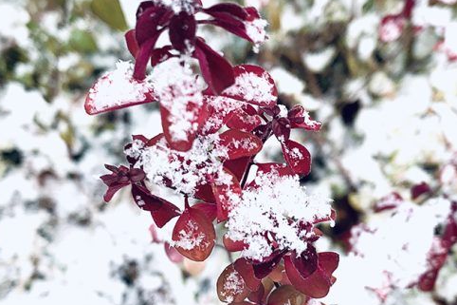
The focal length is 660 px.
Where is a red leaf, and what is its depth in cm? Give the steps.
Pixel: (117, 92)
Endpoints: (84, 100), (149, 85)
Size in pixels = √((149 − 84)² + (100 − 85)²) = 67 px
Real size ≈ 1.8 cm
Depth = focal length × real size / size in pixels = 660 × 1.8 / 67 = 17.7 cm
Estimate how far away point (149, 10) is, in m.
0.164
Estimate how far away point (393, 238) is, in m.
0.279
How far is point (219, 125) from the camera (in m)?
0.187
